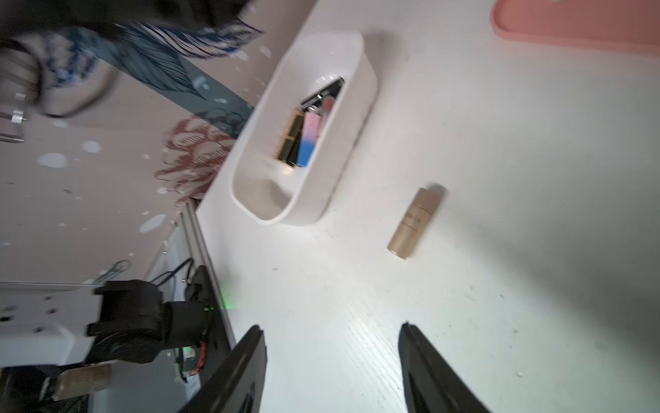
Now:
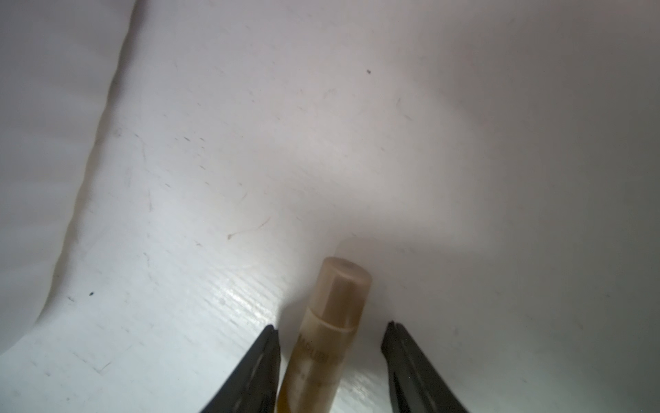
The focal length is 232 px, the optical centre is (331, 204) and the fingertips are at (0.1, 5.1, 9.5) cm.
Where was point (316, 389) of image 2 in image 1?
[413, 231]
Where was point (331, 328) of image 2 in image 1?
[422, 210]
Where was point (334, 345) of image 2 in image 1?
[424, 217]
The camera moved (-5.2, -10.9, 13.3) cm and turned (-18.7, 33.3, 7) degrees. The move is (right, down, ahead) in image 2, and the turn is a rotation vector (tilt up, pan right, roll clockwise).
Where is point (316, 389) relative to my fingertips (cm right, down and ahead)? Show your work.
Match in image 1: (413, 231)
Lens distortion: small
Corrected for the turn = (413, 231) rotated by (18.7, -33.3, -7) degrees = (271, 151)
Disparity in y = 151 - 389 = -238 px
Pixels from centre = 151 - 204 = -53 px
Depth = (focal length * move down - pixels from centre * move ahead) / disparity = (232 * (-10.9) - (-53) * 13.3) / (-238) = (-2528.8 - (-704.9)) / (-238) = -1823.9 / (-238) = 7.7 cm
Right of the camera ≈ -0.5 cm
Down from the camera ≈ 5.7 cm
Offset = (right, down, depth) - fingertips = (-0.5, 5.7, 7.7) - (0.1, 5.1, 9.5) = (-0.6, 0.6, -1.8) cm
Between the fingers? yes
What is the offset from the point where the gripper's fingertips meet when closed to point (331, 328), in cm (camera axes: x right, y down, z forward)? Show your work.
Match in image 1: (422, 210)
Lens distortion: small
Corrected for the turn = (422, 210) rotated by (18.7, -33.3, -7) degrees = (277, 129)
Disparity in y = 129 - 328 = -199 px
Pixels from centre = 129 - 204 = -75 px
Depth = (focal length * move down - pixels from centre * move ahead) / disparity = (232 * (-10.9) - (-75) * 13.3) / (-199) = (-2528.8 - (-997.5)) / (-199) = -1531.3 / (-199) = 7.7 cm
Right of the camera ≈ 0.0 cm
Down from the camera ≈ 3.9 cm
Offset = (right, down, depth) - fingertips = (0.0, 3.9, 7.7) - (0.1, 5.1, 9.5) = (-0.1, -1.2, -1.8) cm
Between the fingers? no
